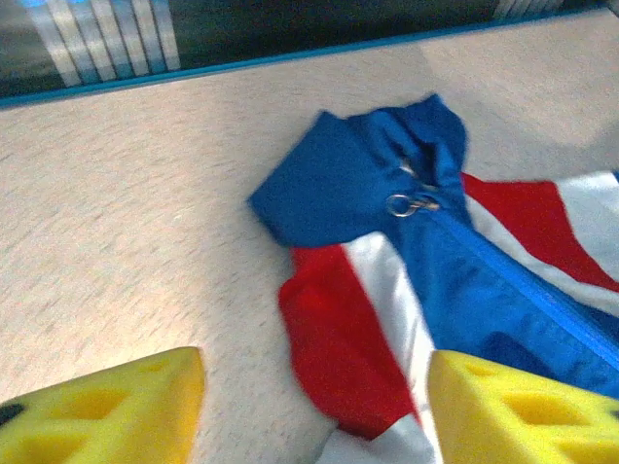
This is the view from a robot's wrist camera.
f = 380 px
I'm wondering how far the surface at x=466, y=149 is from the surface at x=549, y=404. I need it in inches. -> ~15.0 inches.
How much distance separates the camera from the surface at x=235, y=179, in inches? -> ~14.7 inches.
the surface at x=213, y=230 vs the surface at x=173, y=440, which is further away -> The surface at x=213, y=230.
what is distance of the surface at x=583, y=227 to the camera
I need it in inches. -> ~15.3 inches.
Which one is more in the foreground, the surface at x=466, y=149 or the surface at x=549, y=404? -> The surface at x=549, y=404.
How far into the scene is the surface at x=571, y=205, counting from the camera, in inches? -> ~15.9 inches.
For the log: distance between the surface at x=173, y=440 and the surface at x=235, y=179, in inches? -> ~12.3 inches.
